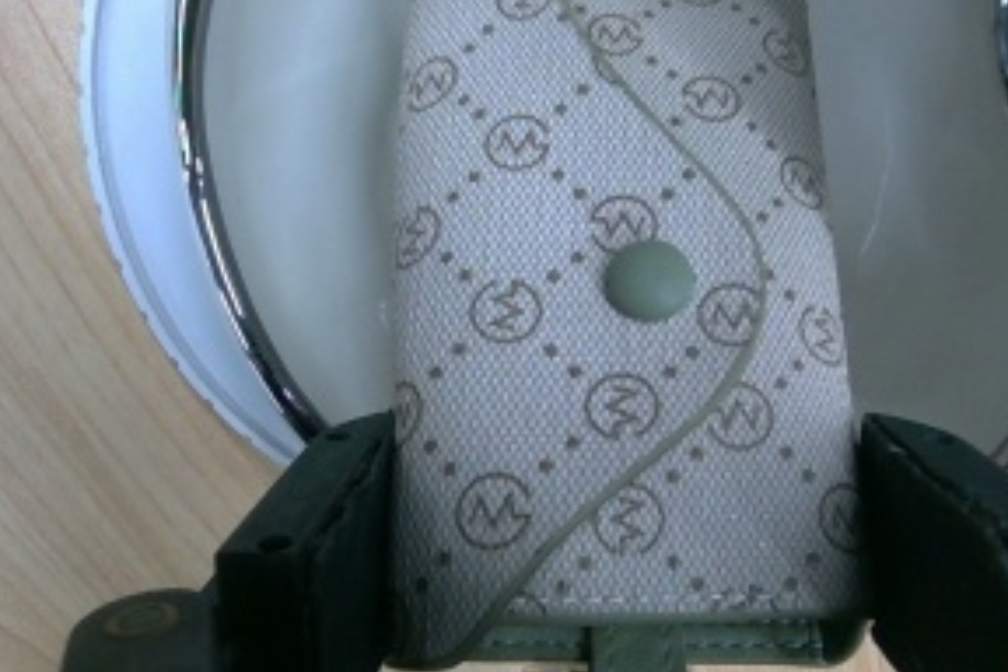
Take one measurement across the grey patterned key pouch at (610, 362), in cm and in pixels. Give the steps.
True size ≈ 5.0 cm
Edges: (400, 362), (845, 362)
Size in the image = 845 - 400 = 445 px
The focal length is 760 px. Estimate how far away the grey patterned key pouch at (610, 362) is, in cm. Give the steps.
Depth = focal length * true size / size in the image = 760 * 5.0 / 445 = 8.5 cm
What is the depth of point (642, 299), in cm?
8.5
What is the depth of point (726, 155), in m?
0.09
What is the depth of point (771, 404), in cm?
8.5
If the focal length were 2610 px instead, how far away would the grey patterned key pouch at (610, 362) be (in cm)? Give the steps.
Depth = focal length * true size / size in the image = 2610 * 5.0 / 445 = 29.3 cm
